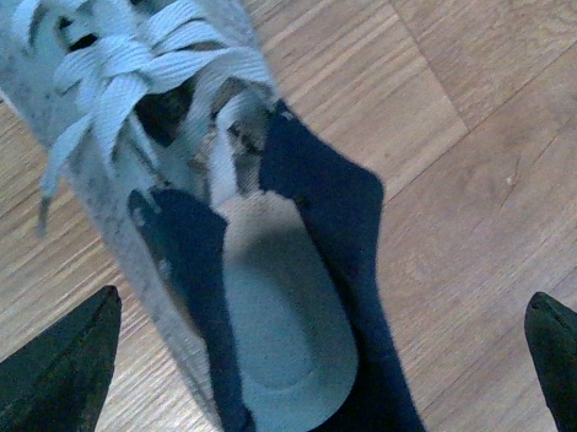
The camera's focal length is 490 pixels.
Which object, point <519, 198> or point <55, 417>, has more distance to the camera?
Point <519, 198>.
Check: point <163, 37> nearer than 20 cm to camera? True or false?
True.
Given point <68, 411> and point <460, 399>, return the one farther from the camera.
Point <460, 399>.
From where this photo was taken, how far away is point <554, 106> in cm?
26.6 cm.
For this image, determine the depth of point <537, 26>. (Unit: cm)
25.6 cm.
Let me check the distance from point <537, 26> to point <163, 37>. (Unit: cm)
22.1 cm.
